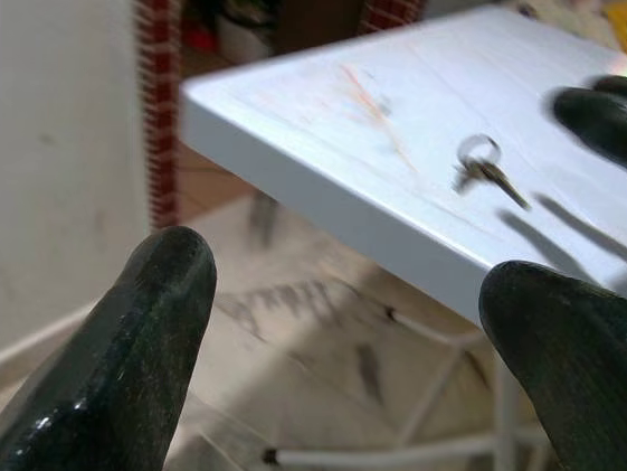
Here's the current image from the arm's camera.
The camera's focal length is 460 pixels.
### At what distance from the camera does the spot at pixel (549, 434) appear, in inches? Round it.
3 in

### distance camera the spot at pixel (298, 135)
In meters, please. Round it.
0.33 m

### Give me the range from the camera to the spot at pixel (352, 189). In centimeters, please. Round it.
29 cm

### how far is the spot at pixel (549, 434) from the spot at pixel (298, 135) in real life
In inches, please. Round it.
11 in

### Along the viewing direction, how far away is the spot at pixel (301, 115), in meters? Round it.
0.35 m

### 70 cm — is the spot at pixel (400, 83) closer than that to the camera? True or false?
true

